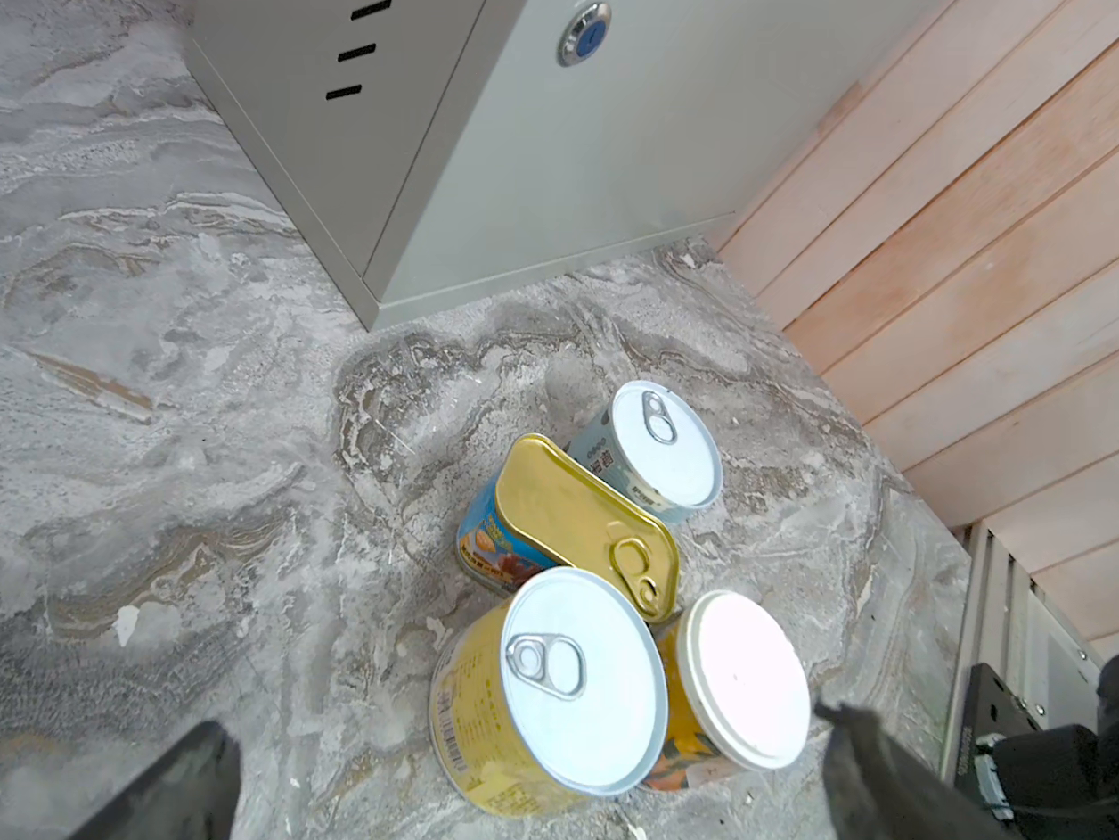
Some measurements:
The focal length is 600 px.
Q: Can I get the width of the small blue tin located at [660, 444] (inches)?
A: roughly 3.0 inches
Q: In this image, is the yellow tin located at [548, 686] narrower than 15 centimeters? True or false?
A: true
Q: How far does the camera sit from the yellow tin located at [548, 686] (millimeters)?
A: roughly 214 millimeters
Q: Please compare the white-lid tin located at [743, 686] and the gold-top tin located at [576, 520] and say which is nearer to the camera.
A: the white-lid tin
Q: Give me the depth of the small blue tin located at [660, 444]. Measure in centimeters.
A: roughly 32.4 centimeters
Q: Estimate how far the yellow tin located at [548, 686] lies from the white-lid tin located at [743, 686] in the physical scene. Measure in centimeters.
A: roughly 8.6 centimeters
